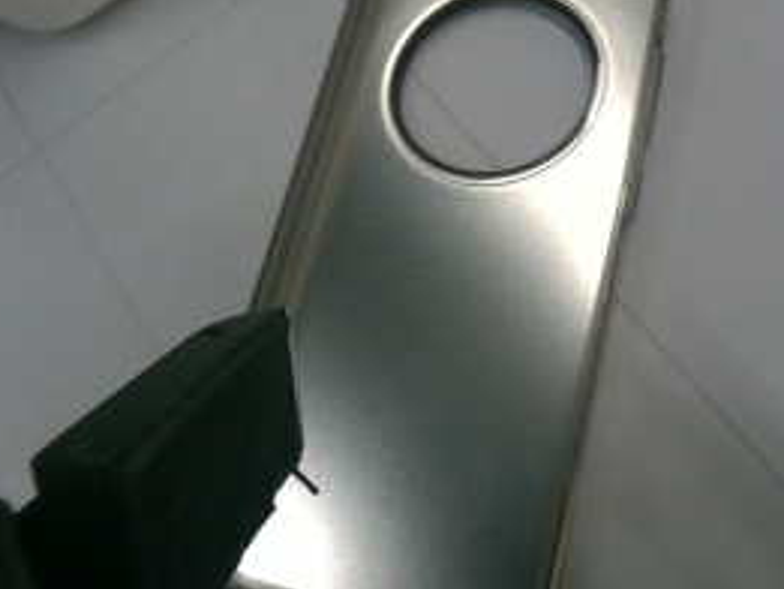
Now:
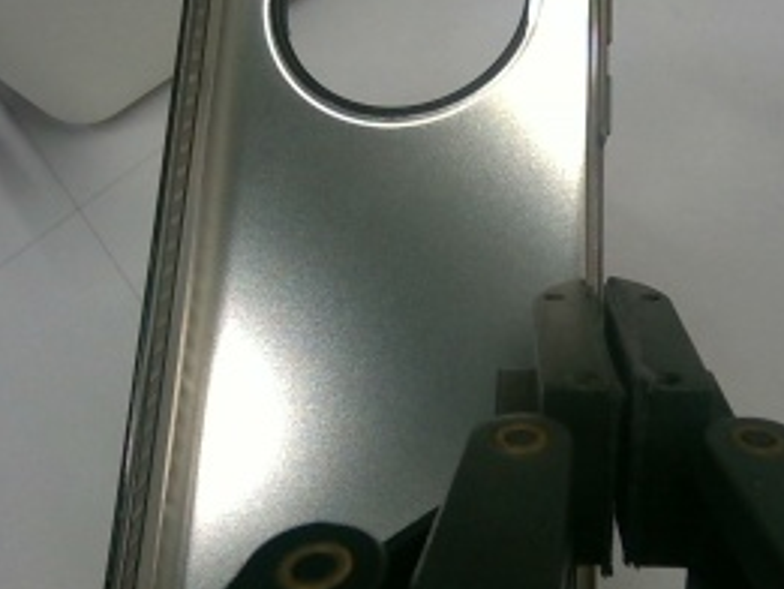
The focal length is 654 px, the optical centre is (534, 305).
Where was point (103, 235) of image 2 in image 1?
[71, 189]
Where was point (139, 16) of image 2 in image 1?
out of view
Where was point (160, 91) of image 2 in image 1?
out of view
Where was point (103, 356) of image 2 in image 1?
[71, 357]
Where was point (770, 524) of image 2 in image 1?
on the gripper
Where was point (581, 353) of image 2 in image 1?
on the gripper
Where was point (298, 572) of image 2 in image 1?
on the gripper
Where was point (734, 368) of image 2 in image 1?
out of view
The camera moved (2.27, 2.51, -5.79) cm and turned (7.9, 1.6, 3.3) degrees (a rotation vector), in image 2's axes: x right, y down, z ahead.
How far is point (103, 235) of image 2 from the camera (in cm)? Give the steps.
Same point in image 1: (71, 189)
Lens distortion: small
With the camera's turn undone = (71, 189) rotated by (-7.9, -1.6, -3.3) degrees = (45, 306)
Shift in y = 306 - 235 = 71 px
Pixels from centre = 306 - 305 = 1 px
Depth = (focal length × move down - pixels from centre × move ahead) / shift = (654 × 2.51 - 1 × (-5.79)) / 71 = (1641.54 - (-5.79)) / 71 = 1647.33 / 71 = 23.2 cm
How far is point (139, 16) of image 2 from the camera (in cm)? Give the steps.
Same point in image 1: out of view, so can't triangulate
Estimated depth ≈ 22.8 cm
